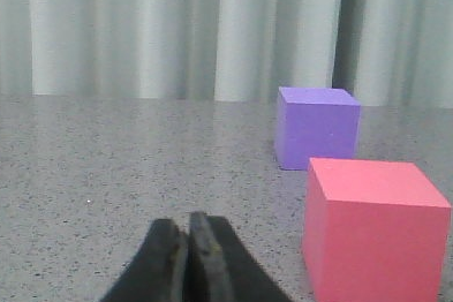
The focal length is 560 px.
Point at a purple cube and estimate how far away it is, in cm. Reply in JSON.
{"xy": [317, 122], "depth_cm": 47.1}
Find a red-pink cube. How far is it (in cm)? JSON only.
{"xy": [376, 229], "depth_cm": 28.1}
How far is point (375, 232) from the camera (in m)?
0.282
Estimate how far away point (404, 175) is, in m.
0.311
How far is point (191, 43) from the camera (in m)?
0.724
